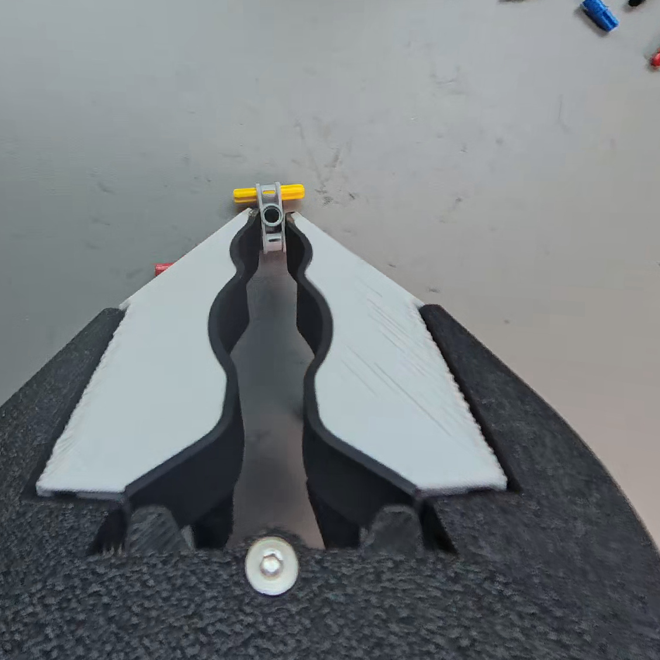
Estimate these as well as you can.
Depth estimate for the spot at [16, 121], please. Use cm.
Approx. 13.5 centimeters.
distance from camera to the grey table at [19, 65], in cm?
Approx. 13.5 centimeters.
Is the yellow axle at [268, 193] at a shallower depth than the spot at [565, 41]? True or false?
True.
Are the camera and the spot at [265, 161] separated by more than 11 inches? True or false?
False.
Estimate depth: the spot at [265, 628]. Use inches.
Approx. 2.0 inches.
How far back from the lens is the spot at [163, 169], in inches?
Approx. 5.7 inches.
